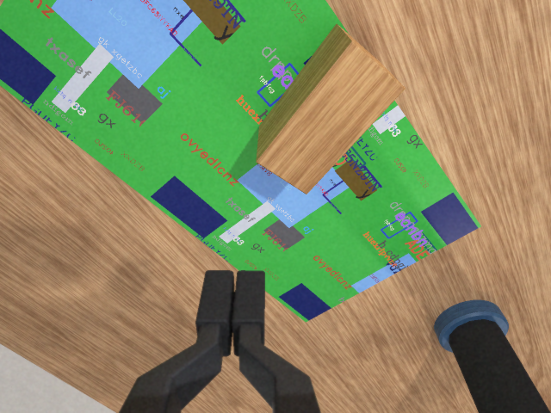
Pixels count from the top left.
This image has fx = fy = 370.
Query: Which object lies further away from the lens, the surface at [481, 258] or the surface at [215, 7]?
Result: The surface at [481, 258].
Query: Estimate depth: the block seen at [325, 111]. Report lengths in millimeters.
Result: 254 mm.
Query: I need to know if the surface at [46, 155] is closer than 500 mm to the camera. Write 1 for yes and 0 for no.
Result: 1
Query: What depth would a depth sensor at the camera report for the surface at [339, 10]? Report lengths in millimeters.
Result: 286 mm.
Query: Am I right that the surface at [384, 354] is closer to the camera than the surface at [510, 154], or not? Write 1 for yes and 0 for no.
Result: 0
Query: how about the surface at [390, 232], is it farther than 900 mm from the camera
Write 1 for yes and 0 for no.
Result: 0
